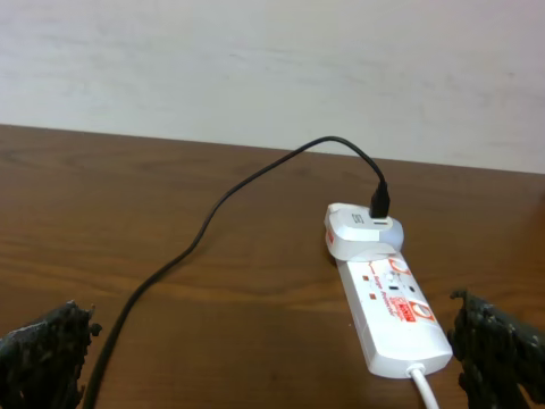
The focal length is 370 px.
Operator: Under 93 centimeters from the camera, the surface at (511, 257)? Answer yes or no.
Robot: Yes.
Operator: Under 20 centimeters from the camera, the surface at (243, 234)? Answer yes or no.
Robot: No.
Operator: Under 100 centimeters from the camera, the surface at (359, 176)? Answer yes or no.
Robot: Yes.
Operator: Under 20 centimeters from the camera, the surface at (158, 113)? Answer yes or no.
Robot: No.
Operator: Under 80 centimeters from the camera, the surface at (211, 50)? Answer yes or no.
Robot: Yes.
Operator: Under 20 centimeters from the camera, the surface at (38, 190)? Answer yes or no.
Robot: No.
